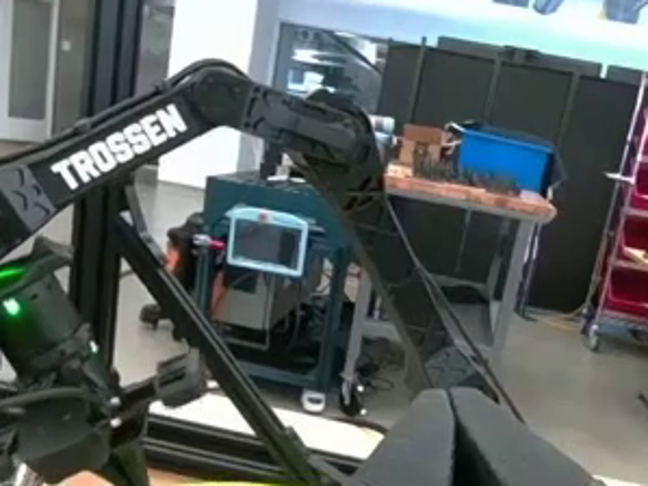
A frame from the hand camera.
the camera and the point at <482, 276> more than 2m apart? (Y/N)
Y.
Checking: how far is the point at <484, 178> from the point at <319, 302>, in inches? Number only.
29.9
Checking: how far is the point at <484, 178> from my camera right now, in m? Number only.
2.532
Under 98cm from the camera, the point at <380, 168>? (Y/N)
Y.
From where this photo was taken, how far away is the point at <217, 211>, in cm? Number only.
224.7
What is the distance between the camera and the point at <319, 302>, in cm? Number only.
263.5
